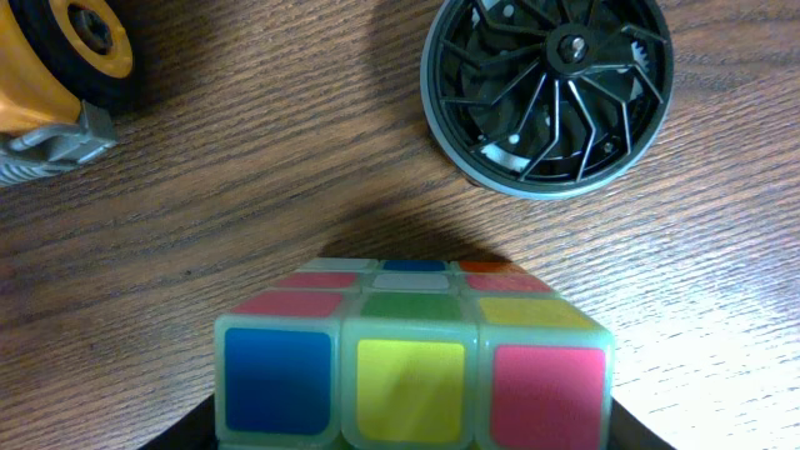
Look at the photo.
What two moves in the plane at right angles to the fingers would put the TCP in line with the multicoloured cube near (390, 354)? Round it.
0 centimetres to the left and 3 centimetres up
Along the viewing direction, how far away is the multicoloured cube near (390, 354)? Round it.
approx. 6 centimetres
